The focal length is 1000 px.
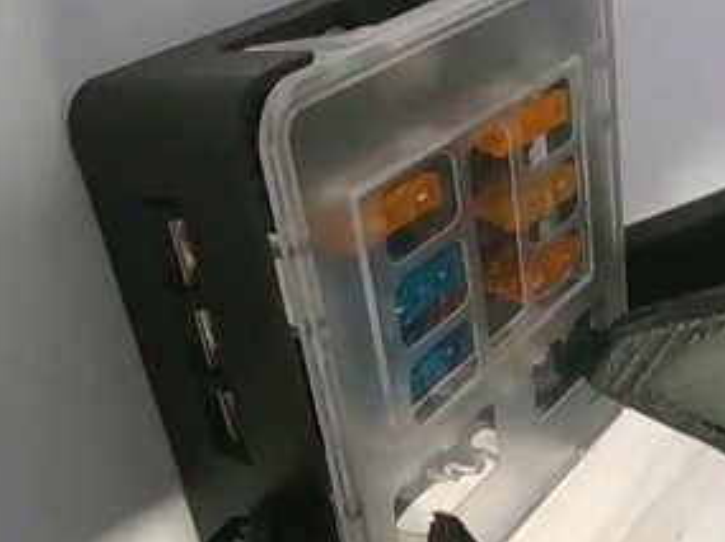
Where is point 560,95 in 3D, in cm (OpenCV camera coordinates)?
(3.1, -2.7, 16.0)

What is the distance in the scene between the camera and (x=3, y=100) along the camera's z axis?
0.411 ft

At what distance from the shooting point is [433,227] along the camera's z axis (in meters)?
0.138

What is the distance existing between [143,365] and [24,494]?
0.083ft

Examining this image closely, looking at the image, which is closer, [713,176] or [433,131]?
[433,131]

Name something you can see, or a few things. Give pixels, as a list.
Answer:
- clear plastic cover (461, 278)

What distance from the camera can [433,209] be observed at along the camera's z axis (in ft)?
0.451

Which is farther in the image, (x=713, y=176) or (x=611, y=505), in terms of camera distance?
(x=713, y=176)

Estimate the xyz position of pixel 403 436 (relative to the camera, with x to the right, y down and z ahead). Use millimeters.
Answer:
(6, 23, 137)

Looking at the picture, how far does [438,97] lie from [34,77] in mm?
52

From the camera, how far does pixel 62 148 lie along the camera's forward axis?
0.132 m

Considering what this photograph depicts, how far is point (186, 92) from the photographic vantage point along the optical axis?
4.61 inches

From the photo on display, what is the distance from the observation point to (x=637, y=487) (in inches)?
11.72

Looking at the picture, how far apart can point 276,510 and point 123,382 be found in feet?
0.096

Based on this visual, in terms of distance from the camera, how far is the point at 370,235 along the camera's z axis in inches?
5.02

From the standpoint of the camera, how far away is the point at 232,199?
116 mm

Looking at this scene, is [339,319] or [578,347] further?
[578,347]

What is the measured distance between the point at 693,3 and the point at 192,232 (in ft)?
0.650
